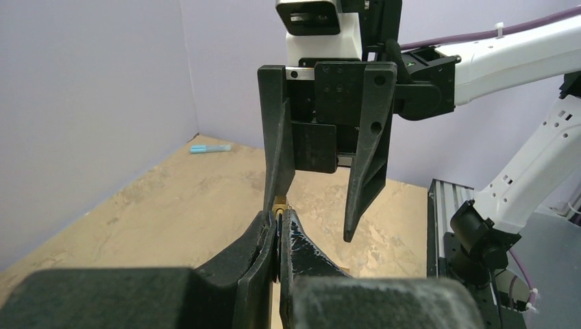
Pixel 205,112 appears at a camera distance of 93.0 cm.
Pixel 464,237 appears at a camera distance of 47.4 cm.
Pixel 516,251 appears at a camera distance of 58.7 cm.
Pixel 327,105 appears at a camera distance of 23.1 cm.
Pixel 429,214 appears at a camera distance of 68.4 cm.
